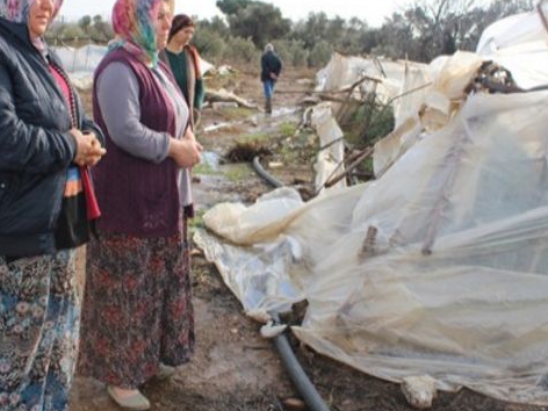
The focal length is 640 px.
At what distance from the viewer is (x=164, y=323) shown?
280cm

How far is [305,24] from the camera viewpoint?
32.2 meters

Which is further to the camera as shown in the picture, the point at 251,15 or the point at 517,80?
the point at 251,15

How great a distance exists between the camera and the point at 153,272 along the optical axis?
8.65 feet

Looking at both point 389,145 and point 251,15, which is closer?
point 389,145

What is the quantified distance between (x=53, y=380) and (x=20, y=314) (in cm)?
41

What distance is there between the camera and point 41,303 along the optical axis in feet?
6.92

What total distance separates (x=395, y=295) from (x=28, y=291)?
5.80 ft

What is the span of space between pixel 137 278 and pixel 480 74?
2.26m

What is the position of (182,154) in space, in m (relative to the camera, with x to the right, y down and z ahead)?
(-0.36, -0.20, 2.52)

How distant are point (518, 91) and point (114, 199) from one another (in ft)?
7.40

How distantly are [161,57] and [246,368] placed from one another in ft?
6.05

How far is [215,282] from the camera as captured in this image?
4.27 metres

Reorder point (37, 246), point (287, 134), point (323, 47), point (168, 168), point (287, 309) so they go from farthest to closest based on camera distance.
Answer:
point (323, 47) → point (287, 134) → point (287, 309) → point (168, 168) → point (37, 246)

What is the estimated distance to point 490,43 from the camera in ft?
21.1

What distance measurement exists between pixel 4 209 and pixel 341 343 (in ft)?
6.05

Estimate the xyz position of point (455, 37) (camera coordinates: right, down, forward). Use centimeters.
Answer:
(568, -524, 2021)

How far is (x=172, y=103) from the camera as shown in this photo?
2559 mm

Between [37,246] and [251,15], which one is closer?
[37,246]

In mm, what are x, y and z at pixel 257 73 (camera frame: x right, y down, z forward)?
(-565, -4404, 21558)

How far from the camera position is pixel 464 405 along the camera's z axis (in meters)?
2.84

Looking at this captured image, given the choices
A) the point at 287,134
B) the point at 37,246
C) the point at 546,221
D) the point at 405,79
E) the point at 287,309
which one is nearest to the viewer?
the point at 37,246

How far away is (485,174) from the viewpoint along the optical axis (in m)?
3.34
